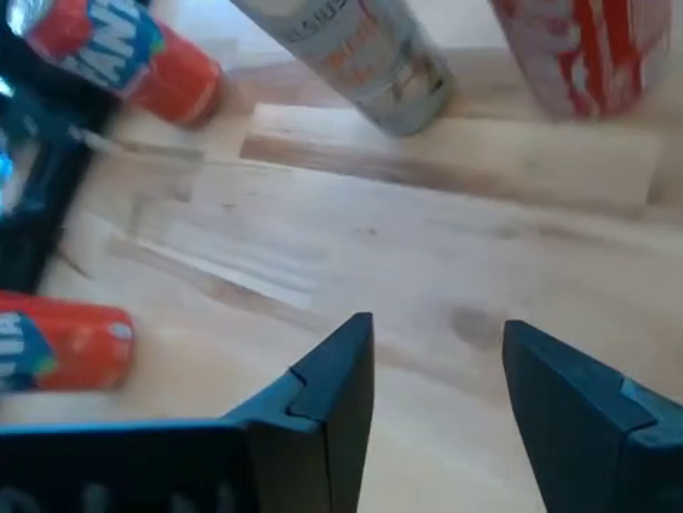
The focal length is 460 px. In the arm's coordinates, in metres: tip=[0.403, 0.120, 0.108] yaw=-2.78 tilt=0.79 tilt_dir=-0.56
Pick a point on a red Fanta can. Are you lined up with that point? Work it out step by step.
Red Fanta can: pixel (26, 344)
Going straight down, the gripper lands at: (566, 351)
Error right in the image ~ -0.307 m
Error up in the image ~ 0.005 m
Image right, in the arm's axes = (cos(yaw), sin(yaw)) = (cos(-2.78), sin(-2.78)) = (-0.935, -0.354)
Image up, in the arm's axes = (-sin(yaw), cos(yaw)) = (0.354, -0.935)
Move = error right * image right + error up * image up = -0.307 * (-0.935, -0.354) + 0.005 * (0.354, -0.935) = (0.289, 0.104) m
New position = tip + move = (0.403, 0.120) + (0.289, 0.104) = (0.692, 0.224) m
Distance to move = sqrt(0.289**2 + 0.104**2) = 0.307 m
Lined up (within 0.02 m)? 0.307 >= 0.02, so no
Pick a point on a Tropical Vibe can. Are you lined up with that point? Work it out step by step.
Tropical Vibe can: pixel (356, 37)
Going straight down, the gripper lands at: (566, 351)
Error right in the image ~ -0.062 m
Error up in the image ~ 0.133 m
Image right, in the arm's axes = (cos(yaw), sin(yaw)) = (cos(-2.78), sin(-2.78)) = (-0.935, -0.354)
Image up, in the arm's axes = (-sin(yaw), cos(yaw)) = (0.354, -0.935)
Move = error right * image right + error up * image up = -0.062 * (-0.935, -0.354) + 0.133 * (0.354, -0.935) = (0.105, -0.102) m
New position = tip + move = (0.403, 0.120) + (0.105, -0.102) = (0.508, 0.018) m
Distance to move = sqrt(0.105**2 + (-0.102)**2) = 0.146 m
Lined up (within 0.02 m)? 0.146 >= 0.02, so no
